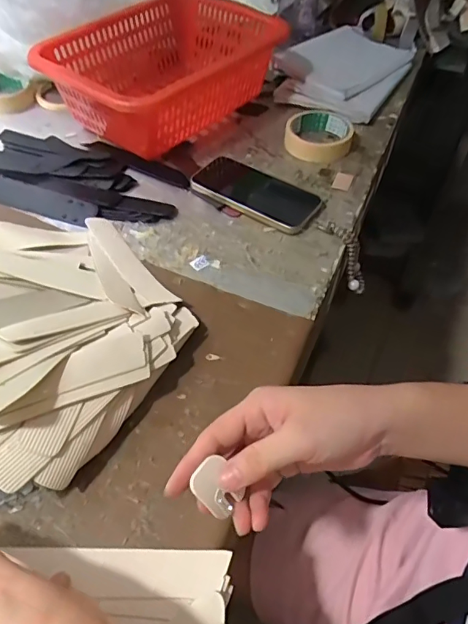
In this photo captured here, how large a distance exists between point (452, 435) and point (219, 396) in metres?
0.192

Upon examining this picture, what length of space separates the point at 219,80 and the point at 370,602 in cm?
64.1

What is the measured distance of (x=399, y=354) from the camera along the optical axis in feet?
4.477

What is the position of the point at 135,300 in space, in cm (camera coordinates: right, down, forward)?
(-9.8, -1.1, 47.6)

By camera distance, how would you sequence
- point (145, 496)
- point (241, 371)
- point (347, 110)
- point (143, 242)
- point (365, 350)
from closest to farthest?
point (145, 496)
point (241, 371)
point (143, 242)
point (347, 110)
point (365, 350)

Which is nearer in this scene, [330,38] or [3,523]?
[3,523]

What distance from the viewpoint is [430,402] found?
0.331 metres

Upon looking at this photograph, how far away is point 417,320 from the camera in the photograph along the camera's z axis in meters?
1.386

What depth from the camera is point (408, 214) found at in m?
1.635

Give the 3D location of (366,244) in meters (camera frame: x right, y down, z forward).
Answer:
(0.406, -0.205, 1.486)

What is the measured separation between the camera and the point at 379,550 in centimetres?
47.0

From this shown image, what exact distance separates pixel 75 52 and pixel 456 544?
75.7cm

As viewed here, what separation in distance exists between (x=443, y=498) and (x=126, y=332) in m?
0.286

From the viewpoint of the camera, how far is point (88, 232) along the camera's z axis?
0.550 meters

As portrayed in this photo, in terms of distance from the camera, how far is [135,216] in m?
0.584

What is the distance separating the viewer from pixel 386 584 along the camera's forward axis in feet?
1.436

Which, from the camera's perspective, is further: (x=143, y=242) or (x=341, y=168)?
(x=341, y=168)

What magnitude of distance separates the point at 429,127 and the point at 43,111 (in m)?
0.891

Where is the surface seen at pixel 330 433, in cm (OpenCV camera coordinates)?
(6.1, 7.6, 30.1)

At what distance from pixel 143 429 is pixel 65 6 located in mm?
596

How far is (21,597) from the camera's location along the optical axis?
0.858 feet

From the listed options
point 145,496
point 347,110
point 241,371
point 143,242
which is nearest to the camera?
point 145,496

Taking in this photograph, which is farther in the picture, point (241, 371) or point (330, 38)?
point (330, 38)
